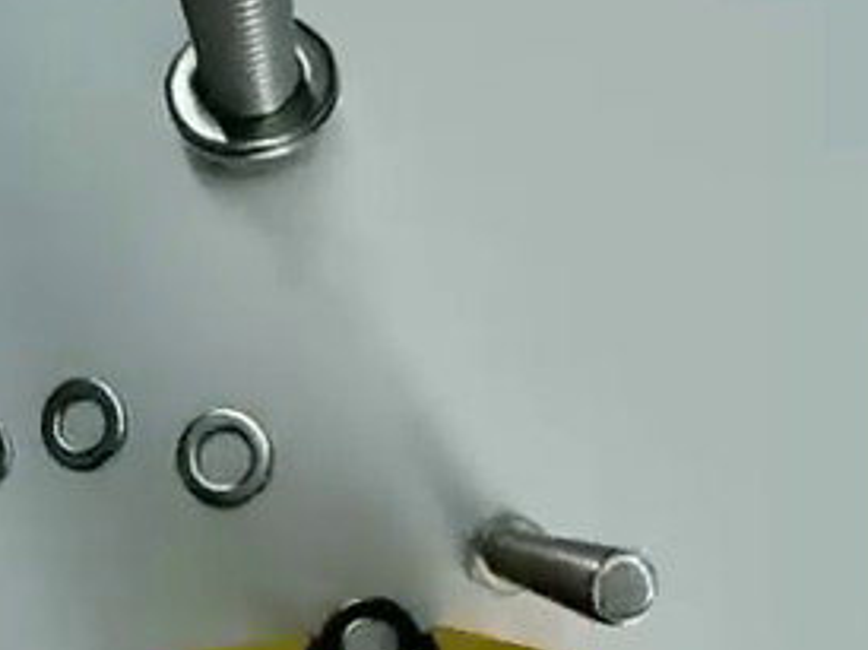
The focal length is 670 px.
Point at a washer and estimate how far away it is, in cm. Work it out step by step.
Position in the image: (223, 423)
Edge pixels: (224, 410), (224, 505)
Size in the image = 505 − 410 = 95 px
Real size ≈ 1.9 cm
Depth = focal length × real size ÷ size in the image = 670 × 1.9 ÷ 95 = 13.4 cm
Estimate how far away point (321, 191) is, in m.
0.145
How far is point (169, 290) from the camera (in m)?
0.139
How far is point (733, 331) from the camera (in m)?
0.140
